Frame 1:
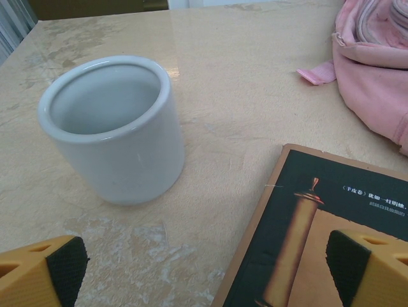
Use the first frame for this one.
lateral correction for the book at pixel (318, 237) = 6.4 centimetres to the right
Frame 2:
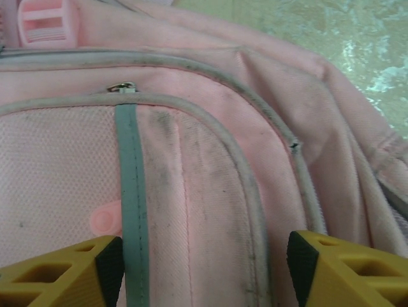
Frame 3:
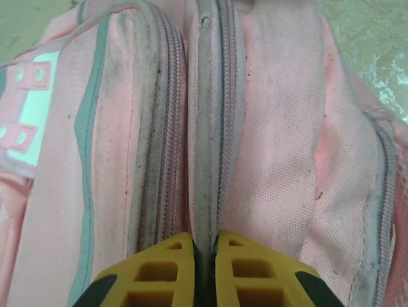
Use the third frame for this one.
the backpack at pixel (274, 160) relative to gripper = 2.6 centimetres to the right, then 2.6 centimetres up, then 2.0 centimetres forward
